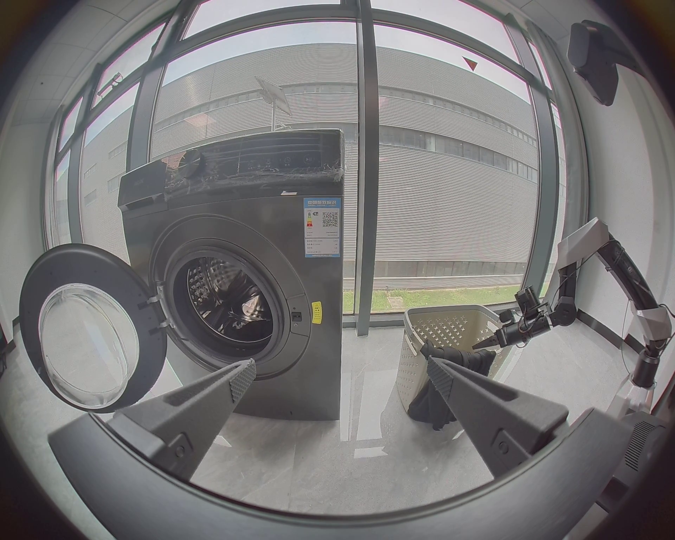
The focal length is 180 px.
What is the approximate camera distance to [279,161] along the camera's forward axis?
283mm

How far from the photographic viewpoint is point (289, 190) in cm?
30.2

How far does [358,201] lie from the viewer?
0.886 metres

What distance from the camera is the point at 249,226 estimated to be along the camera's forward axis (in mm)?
324

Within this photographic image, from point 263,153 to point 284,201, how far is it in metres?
0.099

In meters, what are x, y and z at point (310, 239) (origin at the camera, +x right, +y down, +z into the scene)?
(-0.049, -0.057, 0.335)

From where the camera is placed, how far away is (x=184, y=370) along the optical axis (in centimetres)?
45.6

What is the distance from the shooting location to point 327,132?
0.912 ft

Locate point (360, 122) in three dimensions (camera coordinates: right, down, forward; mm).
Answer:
(116, -715, 733)

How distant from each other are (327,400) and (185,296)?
527mm

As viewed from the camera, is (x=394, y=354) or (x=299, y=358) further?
(x=394, y=354)

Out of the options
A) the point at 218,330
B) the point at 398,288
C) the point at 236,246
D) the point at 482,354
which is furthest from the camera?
the point at 398,288

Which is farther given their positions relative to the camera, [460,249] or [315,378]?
[460,249]

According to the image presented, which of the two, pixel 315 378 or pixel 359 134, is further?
pixel 359 134

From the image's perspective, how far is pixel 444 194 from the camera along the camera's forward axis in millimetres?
901

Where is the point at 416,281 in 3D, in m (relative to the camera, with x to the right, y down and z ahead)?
(0.495, 0.070, 1.083)

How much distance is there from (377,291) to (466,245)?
0.655 metres

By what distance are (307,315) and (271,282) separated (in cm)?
10.4

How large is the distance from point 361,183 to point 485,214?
0.849 meters

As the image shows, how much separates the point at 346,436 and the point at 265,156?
81.1 cm

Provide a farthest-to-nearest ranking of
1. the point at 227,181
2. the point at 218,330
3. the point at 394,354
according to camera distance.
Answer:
the point at 394,354, the point at 218,330, the point at 227,181

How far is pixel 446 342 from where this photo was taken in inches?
27.10

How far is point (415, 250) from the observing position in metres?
1.011
